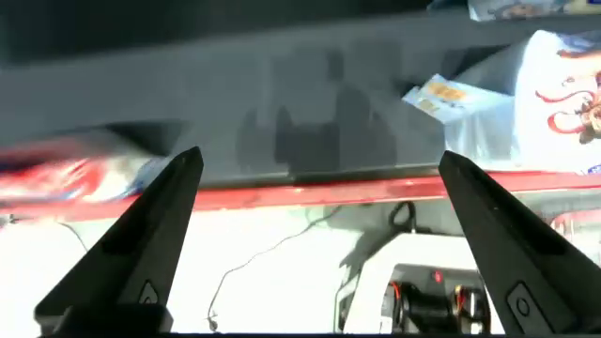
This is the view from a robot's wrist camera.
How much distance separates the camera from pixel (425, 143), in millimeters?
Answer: About 262 mm.
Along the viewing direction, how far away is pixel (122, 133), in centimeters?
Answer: Close to 28.9 cm.
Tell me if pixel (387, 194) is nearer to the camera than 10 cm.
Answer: no
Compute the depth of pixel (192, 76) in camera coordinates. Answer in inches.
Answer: It's about 11.2 in away.
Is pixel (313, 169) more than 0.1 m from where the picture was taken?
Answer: yes
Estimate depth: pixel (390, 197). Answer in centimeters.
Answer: The depth is 26.8 cm.
